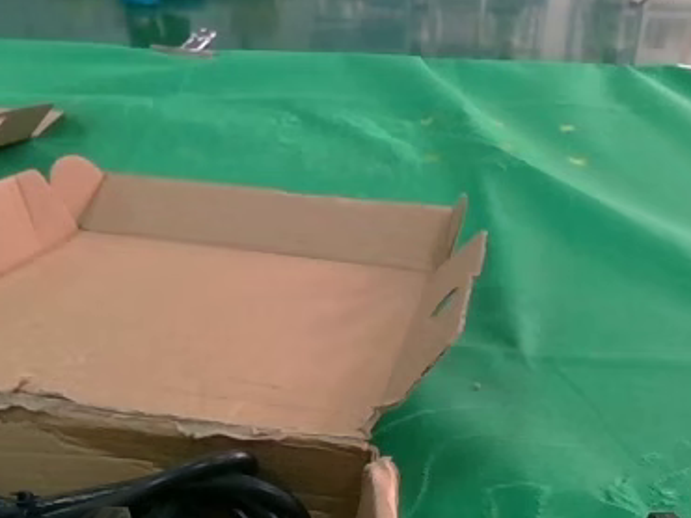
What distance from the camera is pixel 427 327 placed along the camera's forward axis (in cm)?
32.1

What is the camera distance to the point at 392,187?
0.50m

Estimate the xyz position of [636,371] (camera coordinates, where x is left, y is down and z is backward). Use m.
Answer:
(-0.141, 0.055, -0.352)

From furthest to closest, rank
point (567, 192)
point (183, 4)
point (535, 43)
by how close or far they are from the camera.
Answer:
point (183, 4)
point (535, 43)
point (567, 192)

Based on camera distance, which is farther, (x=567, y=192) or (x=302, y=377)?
(x=567, y=192)

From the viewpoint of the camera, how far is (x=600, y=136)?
55.4 cm

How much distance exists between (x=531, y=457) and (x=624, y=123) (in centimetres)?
35.2

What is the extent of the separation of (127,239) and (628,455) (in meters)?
0.31

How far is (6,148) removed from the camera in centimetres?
55.1

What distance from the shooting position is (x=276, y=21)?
322.1 cm

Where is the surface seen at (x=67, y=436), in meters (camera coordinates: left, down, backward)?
(0.109, 0.070, -0.292)

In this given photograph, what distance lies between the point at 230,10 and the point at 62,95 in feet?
9.60

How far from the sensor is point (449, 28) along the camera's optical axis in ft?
10.15

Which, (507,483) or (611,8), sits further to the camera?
(611,8)

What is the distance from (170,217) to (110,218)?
40 millimetres

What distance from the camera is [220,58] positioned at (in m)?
0.72

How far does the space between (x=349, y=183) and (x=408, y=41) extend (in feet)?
8.63

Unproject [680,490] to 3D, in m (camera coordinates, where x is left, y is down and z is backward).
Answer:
(-0.137, 0.095, -0.296)

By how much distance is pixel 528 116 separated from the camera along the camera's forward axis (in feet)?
1.93

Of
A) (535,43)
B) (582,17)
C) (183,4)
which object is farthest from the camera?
(183,4)

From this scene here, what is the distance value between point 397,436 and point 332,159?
264 millimetres

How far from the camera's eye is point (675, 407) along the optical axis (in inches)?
13.09

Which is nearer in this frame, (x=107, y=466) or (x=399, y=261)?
(x=107, y=466)
